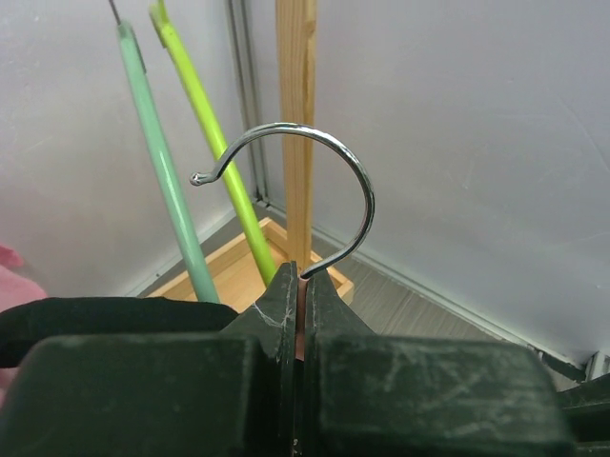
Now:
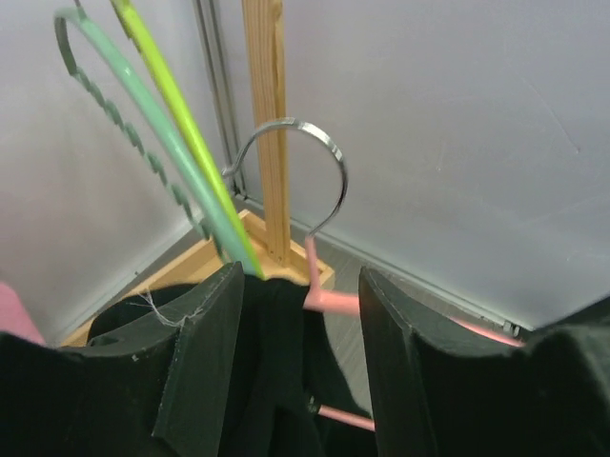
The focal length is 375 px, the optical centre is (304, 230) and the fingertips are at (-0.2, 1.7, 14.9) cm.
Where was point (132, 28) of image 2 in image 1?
[168, 42]
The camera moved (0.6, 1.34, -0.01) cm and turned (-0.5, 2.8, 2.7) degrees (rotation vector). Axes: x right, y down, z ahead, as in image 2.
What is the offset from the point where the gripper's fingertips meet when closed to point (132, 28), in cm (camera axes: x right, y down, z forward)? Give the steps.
In image 1: (168, 42)
Lens distortion: small, but there's too little parallax to triangulate reliably
Estimated depth ≈ 26.9 cm
Right of the camera ≈ -12.6 cm
Down from the camera ≈ -14.7 cm
Offset = (right, down, depth) - fingertips = (-12.6, -14.7, 26.9) - (-0.2, 1.7, 14.9) = (-12.4, -16.4, 12.0) cm
Would closing now pinch that exact spot? no
